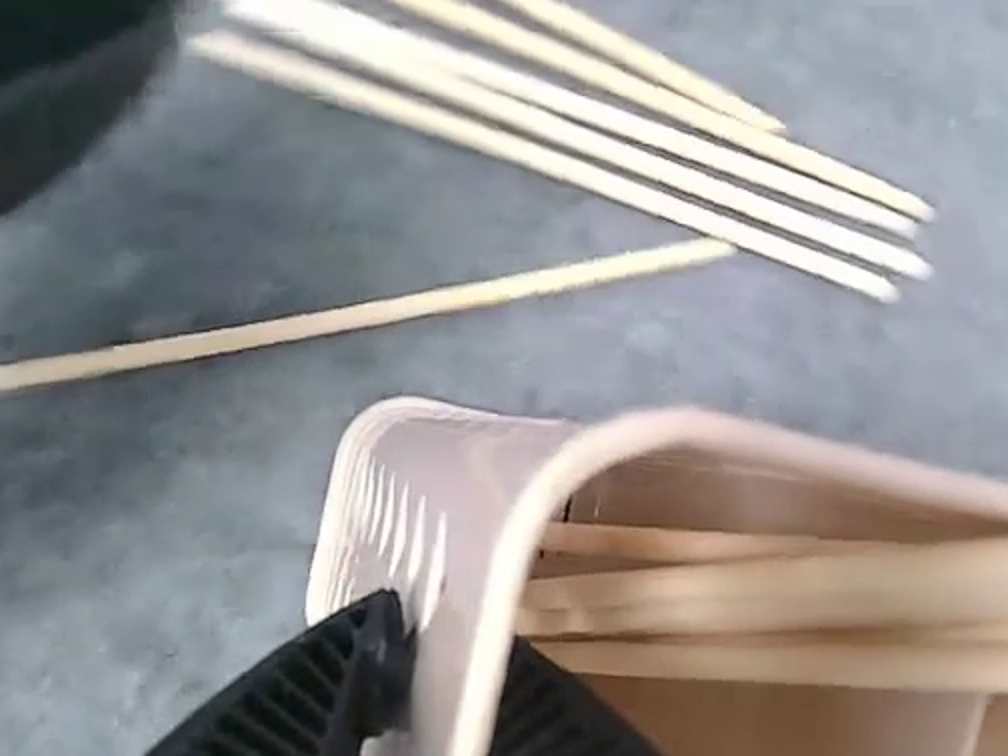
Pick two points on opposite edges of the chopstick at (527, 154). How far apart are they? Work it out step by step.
Physical span ≈ 21.3 cm
Opposite edges: (199, 37), (893, 286)
Span in pixels = √((893 - 199)² + (286 - 37)²) = 737 px
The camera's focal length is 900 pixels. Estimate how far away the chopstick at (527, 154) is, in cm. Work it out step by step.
Depth = focal length × physical span / span in pixels = 900 × 21.3 / 737 = 26.0 cm
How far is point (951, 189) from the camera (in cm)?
28.1
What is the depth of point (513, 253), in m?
0.256
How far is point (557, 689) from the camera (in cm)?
11.1
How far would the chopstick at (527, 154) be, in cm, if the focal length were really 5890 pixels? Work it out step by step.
Depth = focal length × physical span / span in pixels = 5890 × 21.3 / 737 = 170.2 cm
